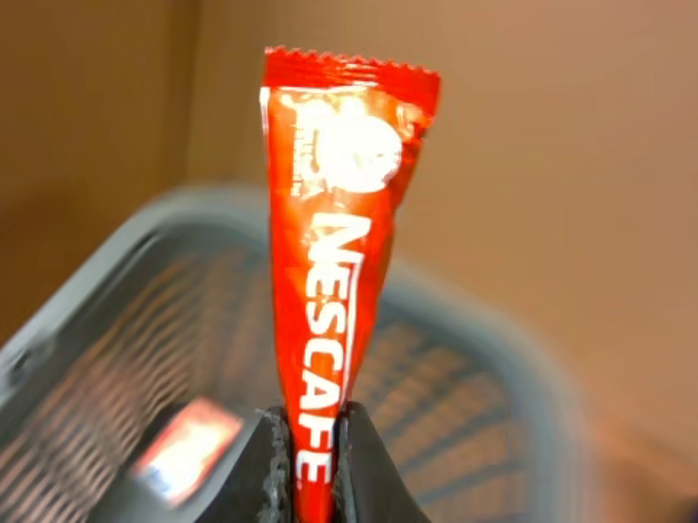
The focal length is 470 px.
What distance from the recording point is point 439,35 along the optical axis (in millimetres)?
471

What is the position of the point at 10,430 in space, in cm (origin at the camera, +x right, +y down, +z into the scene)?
(-16.0, 8.0, 21.1)

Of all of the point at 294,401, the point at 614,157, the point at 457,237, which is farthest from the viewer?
the point at 457,237

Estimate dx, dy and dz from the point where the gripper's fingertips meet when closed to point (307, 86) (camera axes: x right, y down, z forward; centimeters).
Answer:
(0.0, -6.6, -1.0)

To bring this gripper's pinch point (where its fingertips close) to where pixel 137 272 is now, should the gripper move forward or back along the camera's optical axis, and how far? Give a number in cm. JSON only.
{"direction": "forward", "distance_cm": 17.5}

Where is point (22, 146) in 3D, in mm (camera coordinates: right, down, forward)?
(-250, -88, 343)

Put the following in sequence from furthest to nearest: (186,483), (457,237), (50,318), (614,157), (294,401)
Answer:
(457,237), (614,157), (186,483), (50,318), (294,401)

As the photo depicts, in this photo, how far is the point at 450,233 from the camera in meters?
0.620

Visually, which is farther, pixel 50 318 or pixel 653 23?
pixel 653 23

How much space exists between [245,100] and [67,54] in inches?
9.21

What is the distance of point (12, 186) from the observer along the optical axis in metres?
0.350

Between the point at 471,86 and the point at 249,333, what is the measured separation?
33.2 centimetres

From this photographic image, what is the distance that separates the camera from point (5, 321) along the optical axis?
406 millimetres

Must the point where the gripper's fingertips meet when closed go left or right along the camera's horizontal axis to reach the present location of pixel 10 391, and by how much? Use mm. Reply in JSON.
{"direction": "left", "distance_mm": 146}

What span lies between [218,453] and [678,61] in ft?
1.700

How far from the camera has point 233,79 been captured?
1.776 ft

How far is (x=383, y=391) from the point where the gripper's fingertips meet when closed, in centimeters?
30.8

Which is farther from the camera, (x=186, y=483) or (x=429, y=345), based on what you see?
(x=186, y=483)

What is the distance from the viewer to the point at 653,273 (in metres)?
0.534

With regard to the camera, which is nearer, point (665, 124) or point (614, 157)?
point (665, 124)

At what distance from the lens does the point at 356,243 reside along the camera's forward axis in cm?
8.5

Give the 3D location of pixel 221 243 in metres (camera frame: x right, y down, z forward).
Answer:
(-0.087, -0.012, 0.316)

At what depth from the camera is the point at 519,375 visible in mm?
314

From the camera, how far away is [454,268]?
65.4 cm

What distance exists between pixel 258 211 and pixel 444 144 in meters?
0.303

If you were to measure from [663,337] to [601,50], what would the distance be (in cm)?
35.2

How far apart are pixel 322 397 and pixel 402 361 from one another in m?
0.284
